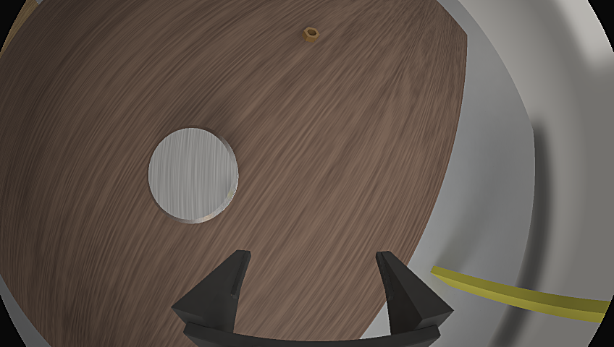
closest to lens, the spot at (497,204) or the nut at (311,32) - the nut at (311,32)
spatial distance the nut at (311,32) to the spot at (205,150) - 20.9 centimeters
farther of the spot at (341,61) and the spot at (205,150) - the spot at (341,61)
